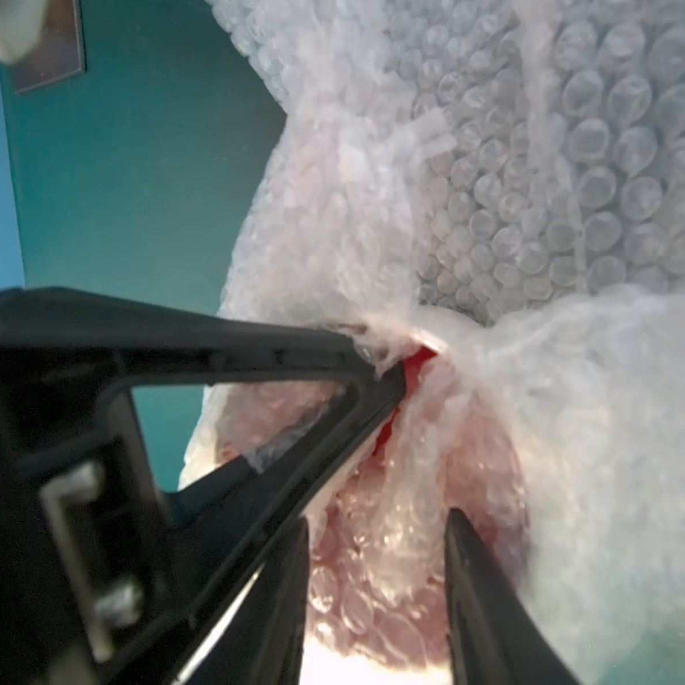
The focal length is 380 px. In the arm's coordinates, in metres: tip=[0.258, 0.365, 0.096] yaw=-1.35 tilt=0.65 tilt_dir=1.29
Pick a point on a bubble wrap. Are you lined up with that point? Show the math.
Bubble wrap: at (529, 162)
Going straight down, the gripper lands at: (382, 534)
Gap right in the image ≈ 0.022 m
Gap up in the image ≈ 0.090 m
Image right, in the arm's axes = (cos(yaw), sin(yaw)) = (cos(-1.35), sin(-1.35)) = (0.219, -0.976)
Image up, in the arm's axes = (-sin(yaw), cos(yaw)) = (0.976, 0.219)
Move = gap right × image right + gap up × image up = 0.022 × (0.219, -0.976) + 0.090 × (0.976, 0.219) = (0.093, -0.002) m
Goal = tip + move = (0.258, 0.365) + (0.093, -0.002) = (0.351, 0.363) m
Length of the move = √(0.093² + (-0.002)²) = 0.093 m
Lined up (within 0.02 m)? 0.093 ≥ 0.02, so no
